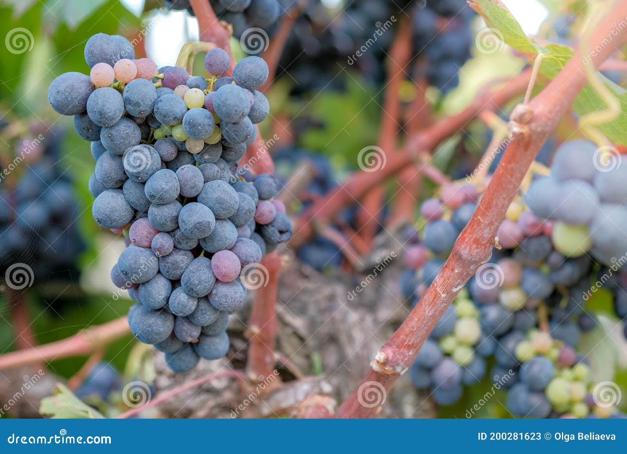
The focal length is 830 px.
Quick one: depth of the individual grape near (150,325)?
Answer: ~29.8 centimetres
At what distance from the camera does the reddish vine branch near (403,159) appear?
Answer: ~46.1 centimetres
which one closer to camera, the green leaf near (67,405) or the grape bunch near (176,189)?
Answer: The grape bunch
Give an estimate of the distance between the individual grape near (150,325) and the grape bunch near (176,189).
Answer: ~5.1 centimetres
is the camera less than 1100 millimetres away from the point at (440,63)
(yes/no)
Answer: Yes
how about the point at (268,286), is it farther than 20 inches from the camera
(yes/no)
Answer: No
